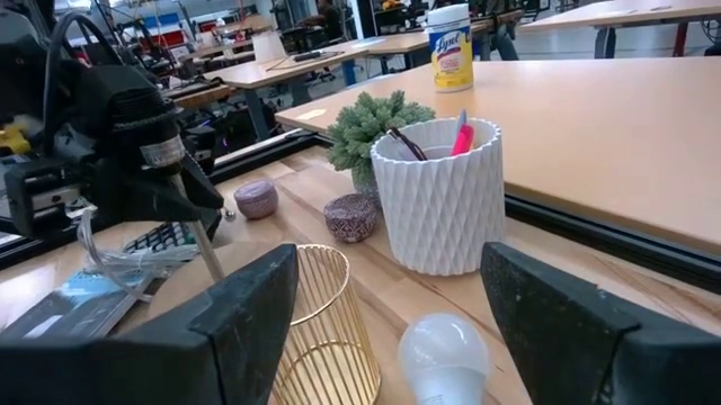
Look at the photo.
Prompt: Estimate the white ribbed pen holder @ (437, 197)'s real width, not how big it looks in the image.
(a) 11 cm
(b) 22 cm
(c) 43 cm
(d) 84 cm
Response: a

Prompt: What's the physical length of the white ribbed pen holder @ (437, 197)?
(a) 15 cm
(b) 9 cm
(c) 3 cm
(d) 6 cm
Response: a

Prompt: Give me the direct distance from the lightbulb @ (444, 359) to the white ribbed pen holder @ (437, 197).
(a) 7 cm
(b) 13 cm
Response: b

